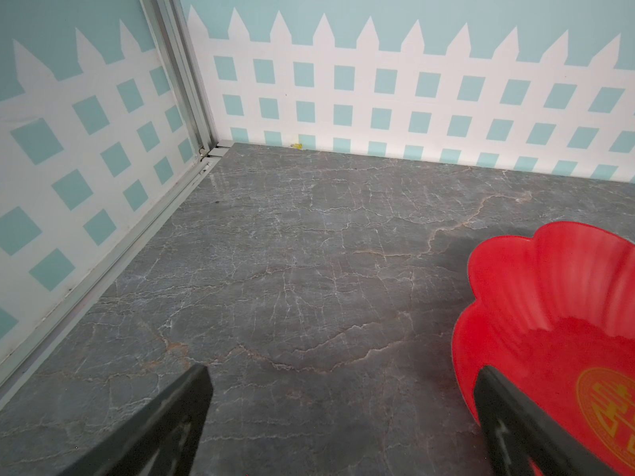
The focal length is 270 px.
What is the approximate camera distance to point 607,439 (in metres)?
0.154

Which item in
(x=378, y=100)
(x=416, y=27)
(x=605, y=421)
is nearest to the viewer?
(x=605, y=421)

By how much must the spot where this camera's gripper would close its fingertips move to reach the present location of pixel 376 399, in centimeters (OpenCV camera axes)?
(3.3, 5.4, 8.6)

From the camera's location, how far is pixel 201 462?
0.548 ft

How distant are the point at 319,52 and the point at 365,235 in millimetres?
256

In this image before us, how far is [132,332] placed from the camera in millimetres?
225

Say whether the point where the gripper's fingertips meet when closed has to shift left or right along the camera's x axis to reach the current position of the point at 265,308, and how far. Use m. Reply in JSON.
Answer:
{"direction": "left", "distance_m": 0.051}

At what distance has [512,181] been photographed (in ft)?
1.137

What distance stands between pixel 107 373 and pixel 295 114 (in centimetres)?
37.3

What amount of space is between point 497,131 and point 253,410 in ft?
1.482

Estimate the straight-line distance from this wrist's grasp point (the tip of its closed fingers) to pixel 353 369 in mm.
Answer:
110

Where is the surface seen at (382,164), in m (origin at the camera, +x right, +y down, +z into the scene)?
(0.098, -0.101, 0.381)

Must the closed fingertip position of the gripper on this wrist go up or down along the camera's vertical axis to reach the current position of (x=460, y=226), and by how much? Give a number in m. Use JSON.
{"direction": "up", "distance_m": 0.060}

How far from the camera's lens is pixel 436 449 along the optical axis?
160mm

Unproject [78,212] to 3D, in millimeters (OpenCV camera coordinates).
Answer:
(-255, -26, 312)

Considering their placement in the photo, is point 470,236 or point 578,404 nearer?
point 578,404

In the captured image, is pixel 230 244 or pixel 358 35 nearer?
pixel 230 244

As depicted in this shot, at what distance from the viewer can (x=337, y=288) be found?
0.243 m

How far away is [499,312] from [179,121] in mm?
484

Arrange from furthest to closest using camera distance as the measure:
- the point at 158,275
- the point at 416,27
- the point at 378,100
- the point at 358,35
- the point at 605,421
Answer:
the point at 378,100 > the point at 358,35 > the point at 416,27 > the point at 158,275 > the point at 605,421

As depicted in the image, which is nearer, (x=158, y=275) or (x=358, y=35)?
(x=158, y=275)

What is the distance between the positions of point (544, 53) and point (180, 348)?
1.644 ft

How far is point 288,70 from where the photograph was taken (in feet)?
1.276

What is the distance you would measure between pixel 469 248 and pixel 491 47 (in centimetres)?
25.3

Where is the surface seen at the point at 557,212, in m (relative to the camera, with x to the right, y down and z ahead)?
(0.298, -0.029, 0.300)

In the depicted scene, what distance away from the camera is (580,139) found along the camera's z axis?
355 millimetres

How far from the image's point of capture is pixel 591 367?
0.181m
